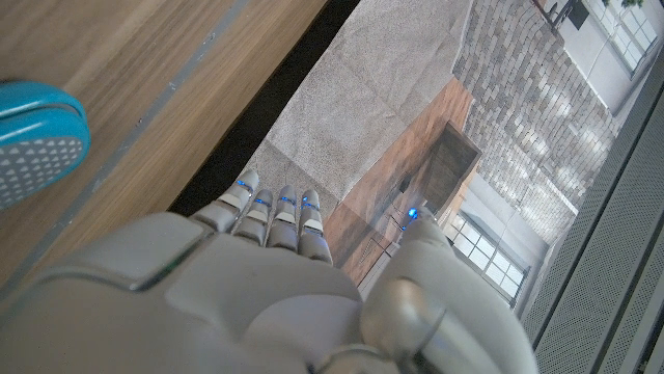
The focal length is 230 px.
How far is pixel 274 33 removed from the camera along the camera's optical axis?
0.367 m

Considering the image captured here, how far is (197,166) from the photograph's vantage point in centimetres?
44.3

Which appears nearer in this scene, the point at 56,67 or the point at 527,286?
the point at 56,67

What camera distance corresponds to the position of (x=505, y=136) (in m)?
0.584

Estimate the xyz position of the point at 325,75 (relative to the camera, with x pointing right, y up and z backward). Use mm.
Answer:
(-5, 223, -473)

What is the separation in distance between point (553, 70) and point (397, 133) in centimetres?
48.7

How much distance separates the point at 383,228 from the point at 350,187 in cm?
11.5

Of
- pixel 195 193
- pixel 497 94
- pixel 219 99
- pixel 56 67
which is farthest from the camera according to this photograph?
pixel 497 94

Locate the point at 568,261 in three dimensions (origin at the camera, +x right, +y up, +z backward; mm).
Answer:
(1040, -273, -995)

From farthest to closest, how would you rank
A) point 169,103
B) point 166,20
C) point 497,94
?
point 497,94 > point 169,103 > point 166,20

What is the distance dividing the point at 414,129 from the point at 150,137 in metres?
0.484

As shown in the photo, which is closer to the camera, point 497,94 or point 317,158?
point 317,158

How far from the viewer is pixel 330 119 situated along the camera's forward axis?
0.479m

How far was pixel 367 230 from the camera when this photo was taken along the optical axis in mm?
506

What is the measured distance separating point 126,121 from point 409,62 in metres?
0.521

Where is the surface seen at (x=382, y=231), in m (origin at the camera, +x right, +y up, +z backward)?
(0.123, -0.079, -0.514)

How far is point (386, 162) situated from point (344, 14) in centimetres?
30.6

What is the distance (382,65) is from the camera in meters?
0.501

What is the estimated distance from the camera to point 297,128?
462mm

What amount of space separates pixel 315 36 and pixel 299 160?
247mm

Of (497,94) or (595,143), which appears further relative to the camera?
(595,143)

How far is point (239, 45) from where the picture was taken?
294 mm

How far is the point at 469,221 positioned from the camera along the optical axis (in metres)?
0.566
